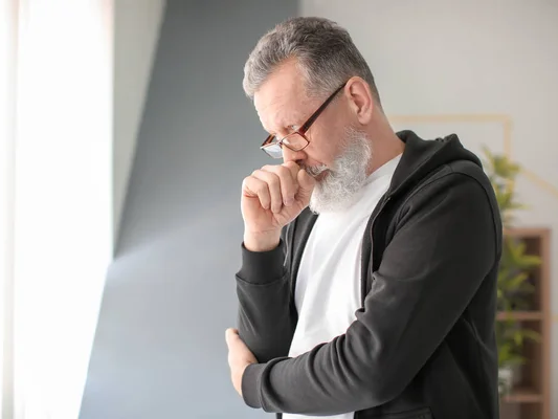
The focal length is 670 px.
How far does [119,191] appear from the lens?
2.35 meters

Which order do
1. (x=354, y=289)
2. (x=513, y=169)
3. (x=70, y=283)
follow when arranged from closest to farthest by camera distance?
(x=354, y=289) → (x=70, y=283) → (x=513, y=169)

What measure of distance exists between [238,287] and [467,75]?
2.66m

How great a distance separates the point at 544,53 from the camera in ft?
11.6

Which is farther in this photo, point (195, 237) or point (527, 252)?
point (527, 252)

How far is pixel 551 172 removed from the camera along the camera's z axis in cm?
356

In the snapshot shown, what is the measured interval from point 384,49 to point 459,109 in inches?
19.9

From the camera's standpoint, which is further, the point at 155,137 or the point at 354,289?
the point at 155,137

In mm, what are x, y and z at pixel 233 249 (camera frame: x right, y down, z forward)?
(-164, 147, 2424)

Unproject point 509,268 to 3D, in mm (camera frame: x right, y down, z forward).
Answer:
(1103, 283, 3203)

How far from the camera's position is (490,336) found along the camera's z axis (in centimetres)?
109

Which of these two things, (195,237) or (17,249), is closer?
(17,249)

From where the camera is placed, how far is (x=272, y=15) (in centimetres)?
263

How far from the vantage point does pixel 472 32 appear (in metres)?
3.54

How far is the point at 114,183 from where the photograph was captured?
7.47 feet

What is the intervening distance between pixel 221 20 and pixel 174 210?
783mm

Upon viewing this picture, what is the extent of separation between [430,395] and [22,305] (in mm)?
824

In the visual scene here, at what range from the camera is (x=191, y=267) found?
2.40 m

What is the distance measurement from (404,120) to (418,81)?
0.23 m

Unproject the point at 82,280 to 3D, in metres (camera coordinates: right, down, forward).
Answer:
(-0.56, 0.20, 1.87)

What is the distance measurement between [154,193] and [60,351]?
902 millimetres

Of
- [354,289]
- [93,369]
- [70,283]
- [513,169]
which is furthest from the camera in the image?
[513,169]

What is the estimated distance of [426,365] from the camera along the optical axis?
1012 millimetres
